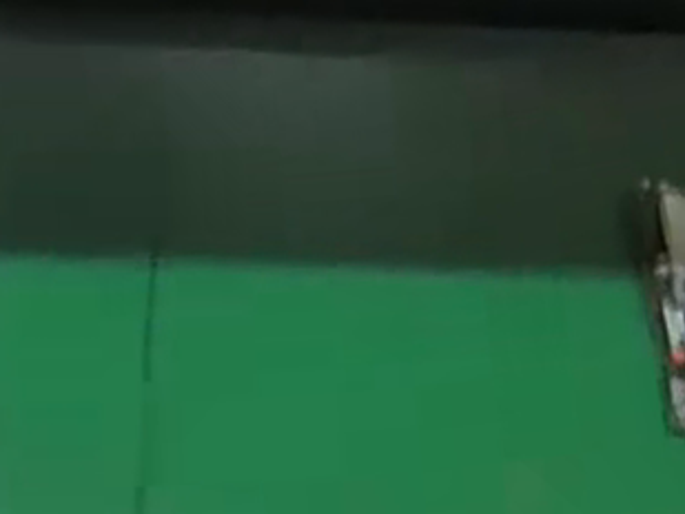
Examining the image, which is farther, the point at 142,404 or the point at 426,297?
the point at 426,297

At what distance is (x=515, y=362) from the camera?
1.734 ft

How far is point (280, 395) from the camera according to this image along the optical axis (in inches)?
19.56

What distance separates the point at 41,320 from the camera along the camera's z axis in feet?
1.643

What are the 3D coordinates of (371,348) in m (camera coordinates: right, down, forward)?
(0.009, 0.030, 0.519)

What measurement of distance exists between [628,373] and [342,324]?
0.321 feet

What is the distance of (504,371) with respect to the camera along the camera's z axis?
523 mm

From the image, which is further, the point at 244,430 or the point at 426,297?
the point at 426,297

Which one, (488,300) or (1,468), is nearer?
(1,468)

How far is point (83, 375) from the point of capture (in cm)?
48.6

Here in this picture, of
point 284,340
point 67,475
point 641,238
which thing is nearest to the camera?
point 67,475

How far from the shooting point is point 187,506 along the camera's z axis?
0.456m

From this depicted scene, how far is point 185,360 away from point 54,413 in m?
0.047

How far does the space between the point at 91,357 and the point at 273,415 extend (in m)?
0.060

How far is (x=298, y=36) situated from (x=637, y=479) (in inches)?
14.07

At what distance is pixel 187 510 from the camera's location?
1.490ft

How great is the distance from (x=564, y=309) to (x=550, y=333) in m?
0.016

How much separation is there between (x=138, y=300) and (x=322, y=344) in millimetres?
63

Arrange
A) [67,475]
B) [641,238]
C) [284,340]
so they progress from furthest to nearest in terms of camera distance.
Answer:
[641,238] > [284,340] > [67,475]

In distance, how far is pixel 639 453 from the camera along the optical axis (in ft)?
1.680

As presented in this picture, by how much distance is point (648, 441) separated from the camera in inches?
20.24

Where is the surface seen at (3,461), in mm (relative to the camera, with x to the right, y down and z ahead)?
(-101, 61, 462)

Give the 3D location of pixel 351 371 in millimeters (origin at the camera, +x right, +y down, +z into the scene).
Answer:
(3, 37, 508)
